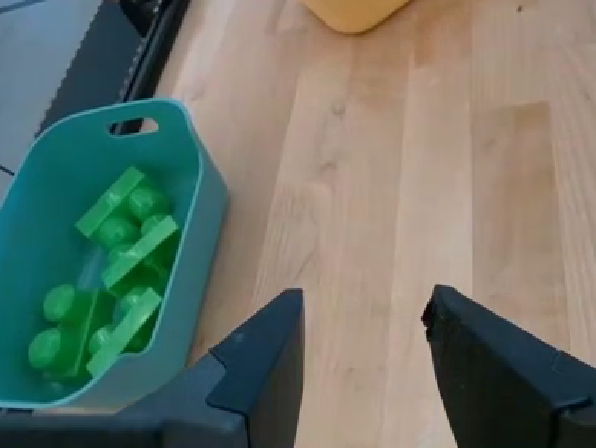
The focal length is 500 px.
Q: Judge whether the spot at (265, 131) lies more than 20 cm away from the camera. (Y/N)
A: Y
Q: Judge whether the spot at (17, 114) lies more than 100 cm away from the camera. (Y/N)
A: Y
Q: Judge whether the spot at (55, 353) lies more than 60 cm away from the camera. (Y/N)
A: N
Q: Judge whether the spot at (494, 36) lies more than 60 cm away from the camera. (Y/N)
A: N
